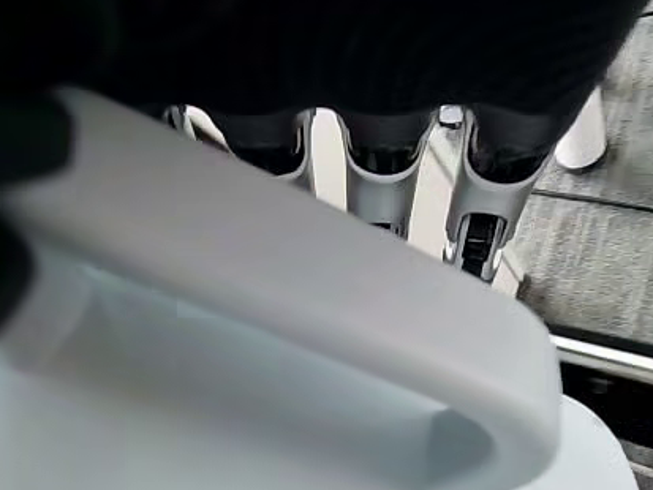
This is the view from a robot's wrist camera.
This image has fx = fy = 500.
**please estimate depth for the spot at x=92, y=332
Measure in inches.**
It's about 3.0 in away.

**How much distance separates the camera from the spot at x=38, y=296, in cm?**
About 7.3 cm from the camera.

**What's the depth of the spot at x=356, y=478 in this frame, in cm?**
Approximately 7.3 cm.

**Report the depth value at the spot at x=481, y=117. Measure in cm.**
Depth: 7.8 cm.

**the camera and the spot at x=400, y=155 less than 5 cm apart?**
No.

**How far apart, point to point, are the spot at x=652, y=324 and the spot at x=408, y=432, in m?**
About 0.639 m, straight-line.

